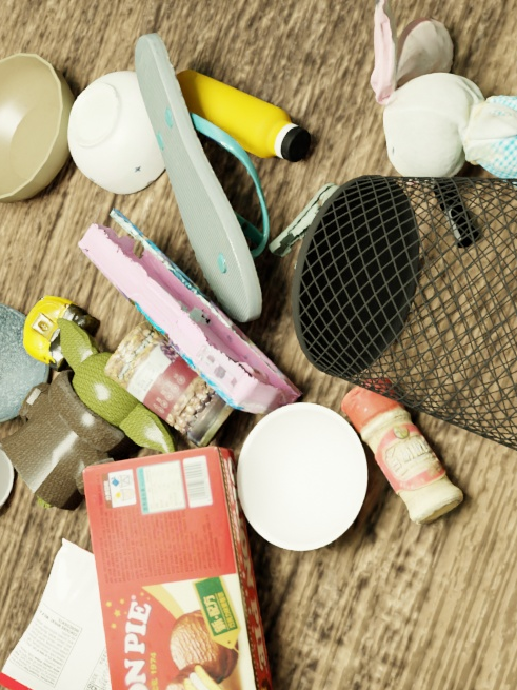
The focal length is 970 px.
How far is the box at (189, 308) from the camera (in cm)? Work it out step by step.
Opposite edges: (93, 225), (274, 409)
Real size ≈ 21.5 cm
Size in the image = √((274 − 93)² + (409 − 225)²) = 258 px
Depth = focal length × real size ÷ size in the image = 970 × 21.5 ÷ 258 = 80.8 cm
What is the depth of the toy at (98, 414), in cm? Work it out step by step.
Opposite edges: (59, 319), (164, 452)
Real size ≈ 15.1 cm
Size in the image = √((164 − 59)² + (452 − 319)²) = 169 px
Depth = focal length × real size ÷ size in the image = 970 × 15.1 ÷ 169 = 86.7 cm
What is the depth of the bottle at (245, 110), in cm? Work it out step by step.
Opposite edges: (177, 80), (311, 147)
Real size ≈ 12.9 cm
Size in the image = √((311 − 177)² + (147 − 80)²) = 150 px
Depth = focal length × real size ÷ size in the image = 970 × 12.9 ÷ 150 = 83.4 cm
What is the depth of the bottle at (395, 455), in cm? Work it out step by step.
Opposite edges: (356, 387), (442, 516)
Real size ≈ 11.2 cm
Size in the image = √((442 − 356)² + (516 − 387)²) = 155 px
Depth = focal length × real size ÷ size in the image = 970 × 11.2 ÷ 155 = 70.1 cm
